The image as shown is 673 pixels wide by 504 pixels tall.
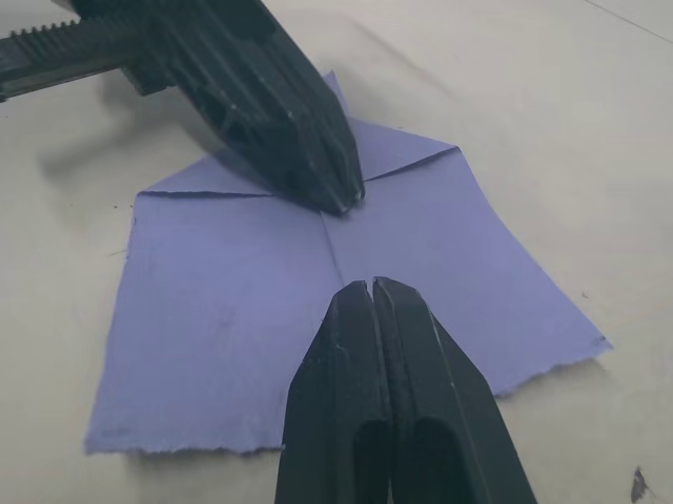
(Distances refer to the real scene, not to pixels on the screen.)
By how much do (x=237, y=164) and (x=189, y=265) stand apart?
0.041 m

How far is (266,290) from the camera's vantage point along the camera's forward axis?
107 millimetres

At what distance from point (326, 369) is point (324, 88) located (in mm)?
86

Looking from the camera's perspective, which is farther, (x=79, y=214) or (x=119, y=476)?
(x=79, y=214)

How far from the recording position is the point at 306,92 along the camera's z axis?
0.114 m

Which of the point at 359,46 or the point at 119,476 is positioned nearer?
the point at 119,476

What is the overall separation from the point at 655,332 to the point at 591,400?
0.030 m

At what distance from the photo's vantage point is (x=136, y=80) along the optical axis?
125 mm

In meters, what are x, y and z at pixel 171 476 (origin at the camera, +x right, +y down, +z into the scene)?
(-0.032, 0.044, 0.079)

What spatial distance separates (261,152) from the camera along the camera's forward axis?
120 mm

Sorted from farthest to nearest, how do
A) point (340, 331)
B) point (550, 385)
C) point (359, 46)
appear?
point (359, 46) > point (550, 385) > point (340, 331)

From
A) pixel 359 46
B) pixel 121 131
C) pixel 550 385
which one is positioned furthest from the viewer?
pixel 359 46

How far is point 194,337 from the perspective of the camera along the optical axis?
0.096 meters

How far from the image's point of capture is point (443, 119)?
0.531 ft

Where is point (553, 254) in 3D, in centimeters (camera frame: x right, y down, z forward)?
(6.3, 0.2, 12.0)

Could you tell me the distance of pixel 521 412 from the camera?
3.69 inches

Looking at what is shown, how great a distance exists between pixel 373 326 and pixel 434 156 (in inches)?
3.64

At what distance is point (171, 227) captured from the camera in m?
0.118

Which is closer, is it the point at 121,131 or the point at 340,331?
the point at 340,331

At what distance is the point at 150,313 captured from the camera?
0.326 ft

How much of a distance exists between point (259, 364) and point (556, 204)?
109 mm

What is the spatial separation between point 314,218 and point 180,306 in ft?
0.150

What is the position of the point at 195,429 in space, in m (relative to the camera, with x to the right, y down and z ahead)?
(-0.029, 0.037, 0.083)
